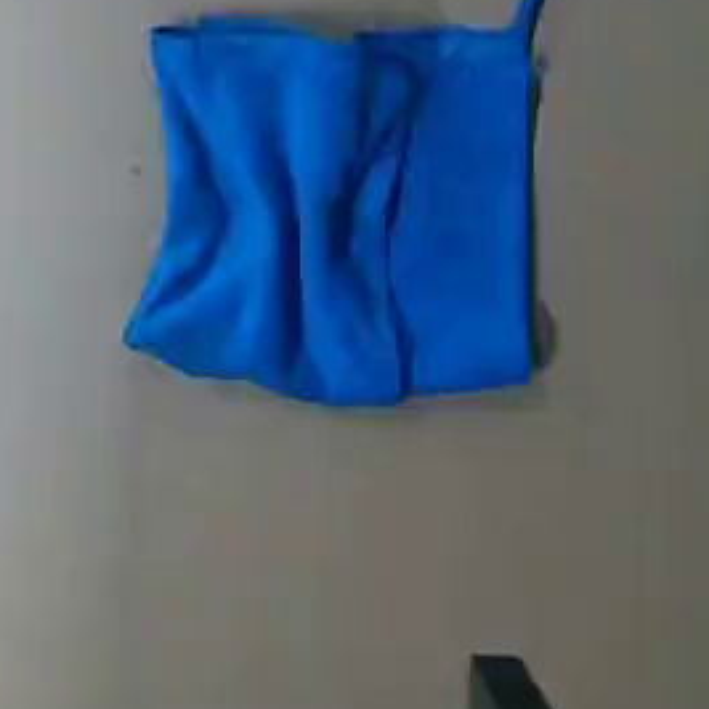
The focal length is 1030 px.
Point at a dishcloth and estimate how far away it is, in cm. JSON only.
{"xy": [349, 205], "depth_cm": 39.8}
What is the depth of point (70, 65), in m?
0.404
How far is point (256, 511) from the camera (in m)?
0.448
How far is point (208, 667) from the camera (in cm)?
46.8
